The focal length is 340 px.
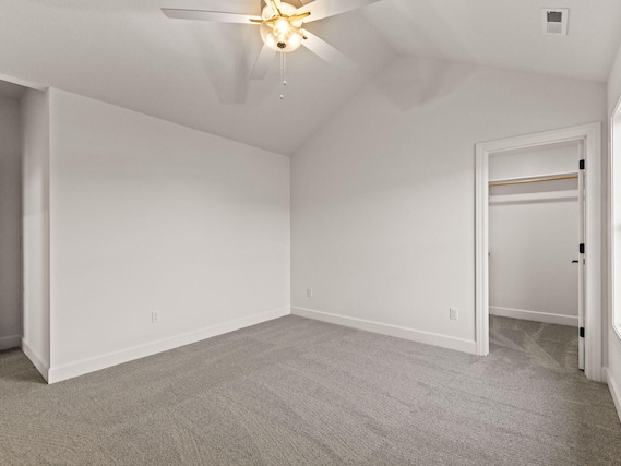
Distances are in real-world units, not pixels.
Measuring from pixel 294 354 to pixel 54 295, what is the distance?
87.1 inches

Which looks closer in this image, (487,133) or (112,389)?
(112,389)

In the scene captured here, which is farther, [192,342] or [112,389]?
[192,342]

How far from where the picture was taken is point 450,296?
3609 millimetres

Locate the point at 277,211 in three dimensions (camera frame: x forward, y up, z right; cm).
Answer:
(505, 33, -48)

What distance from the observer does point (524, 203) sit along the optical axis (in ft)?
15.9

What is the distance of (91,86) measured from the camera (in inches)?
119

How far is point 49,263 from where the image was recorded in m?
2.92

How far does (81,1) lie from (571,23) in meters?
3.27

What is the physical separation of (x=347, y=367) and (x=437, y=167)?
2.31 metres

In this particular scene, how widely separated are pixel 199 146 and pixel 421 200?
2673 mm

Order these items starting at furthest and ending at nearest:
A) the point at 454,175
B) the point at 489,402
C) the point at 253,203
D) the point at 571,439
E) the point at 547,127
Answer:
the point at 253,203, the point at 454,175, the point at 547,127, the point at 489,402, the point at 571,439

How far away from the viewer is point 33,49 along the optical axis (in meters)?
2.58

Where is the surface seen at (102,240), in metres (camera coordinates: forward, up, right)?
(3.22, -0.07, -1.95)

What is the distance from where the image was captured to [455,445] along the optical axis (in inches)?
77.3

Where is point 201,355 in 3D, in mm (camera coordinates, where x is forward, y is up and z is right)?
(3490, -1251, -1114)

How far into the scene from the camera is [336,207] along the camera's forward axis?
4.64 metres

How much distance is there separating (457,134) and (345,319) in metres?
2.64

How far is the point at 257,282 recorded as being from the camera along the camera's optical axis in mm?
4699

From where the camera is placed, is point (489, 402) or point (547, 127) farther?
point (547, 127)

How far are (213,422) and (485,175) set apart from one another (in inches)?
127

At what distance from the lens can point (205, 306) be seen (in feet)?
13.4

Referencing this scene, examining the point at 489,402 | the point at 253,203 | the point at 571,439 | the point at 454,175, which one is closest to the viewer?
the point at 571,439
